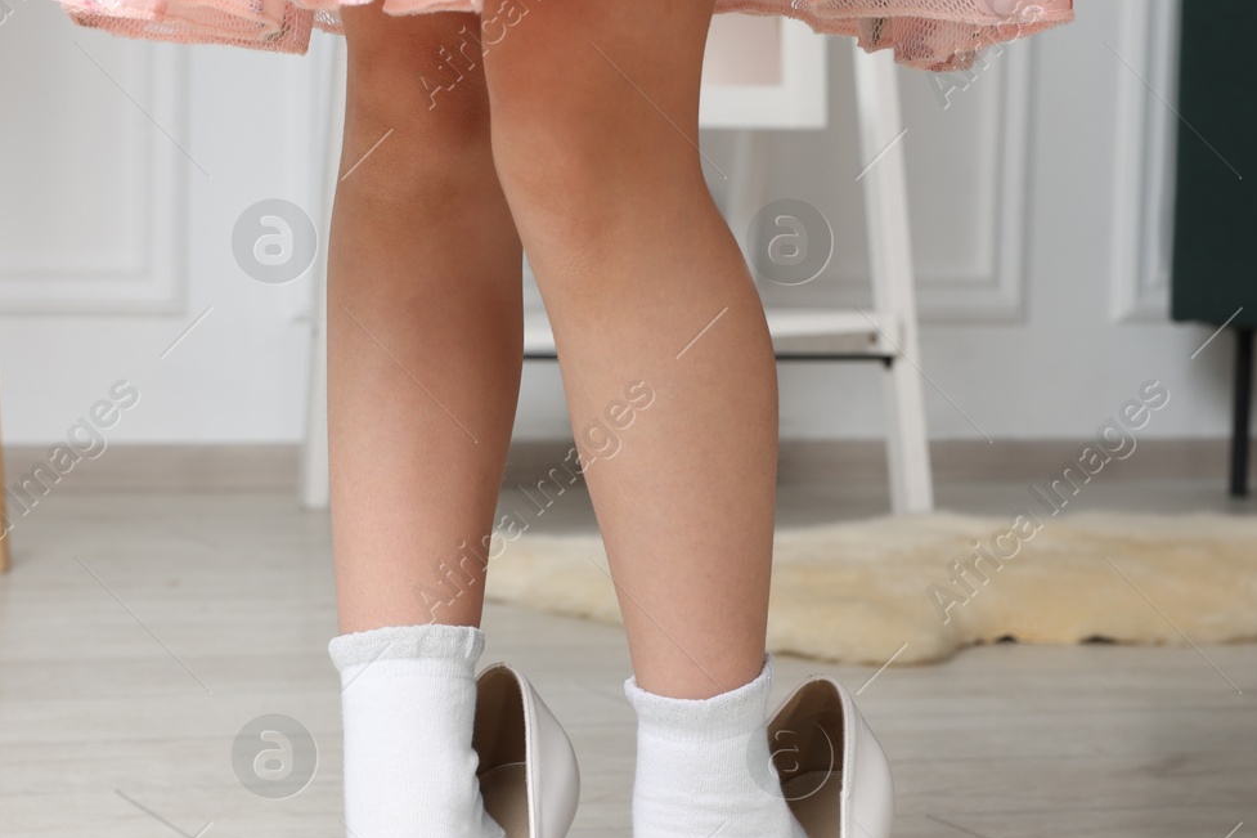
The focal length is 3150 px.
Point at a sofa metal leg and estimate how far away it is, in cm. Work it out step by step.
Location: (1242, 407)
Edges: (1238, 496), (1246, 328)
Apparent span = sqrt((1246 - 1238)^2 + (496 - 328)^2) = 168 px
Physical span: about 14.4 cm
Distance = focal length * physical span / apparent span = 3150 * 14.4 / 168 = 270.0 cm
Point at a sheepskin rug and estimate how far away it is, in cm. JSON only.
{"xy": [1081, 579], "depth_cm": 186.8}
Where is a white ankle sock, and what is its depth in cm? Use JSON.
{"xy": [412, 827], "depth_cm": 94.2}
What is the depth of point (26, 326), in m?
2.456
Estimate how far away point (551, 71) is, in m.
0.900
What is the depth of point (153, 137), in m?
2.465
